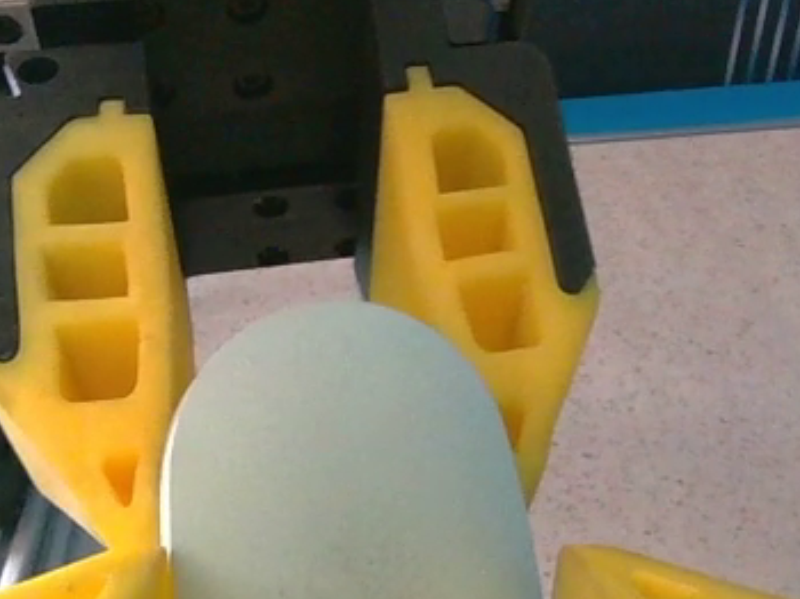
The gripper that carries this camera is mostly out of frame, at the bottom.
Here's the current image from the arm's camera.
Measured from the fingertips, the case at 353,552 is 0.005 meters away.
